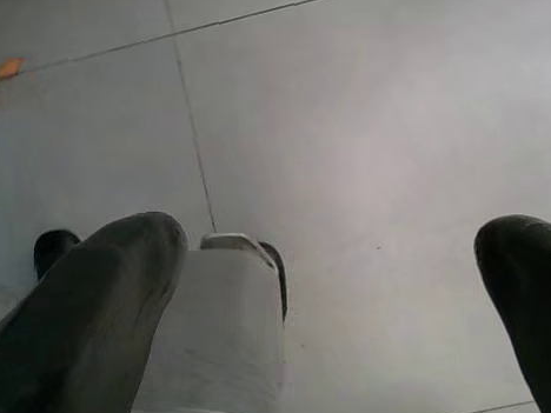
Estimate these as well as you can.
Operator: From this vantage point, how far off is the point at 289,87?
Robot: 612 mm
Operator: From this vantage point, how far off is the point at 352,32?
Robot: 599 mm
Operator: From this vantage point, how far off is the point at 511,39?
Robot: 581 mm
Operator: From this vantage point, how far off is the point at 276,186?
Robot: 621 mm
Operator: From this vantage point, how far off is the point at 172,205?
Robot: 638 mm
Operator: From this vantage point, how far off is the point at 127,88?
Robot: 638 mm
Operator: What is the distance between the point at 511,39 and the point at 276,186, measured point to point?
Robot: 353 mm
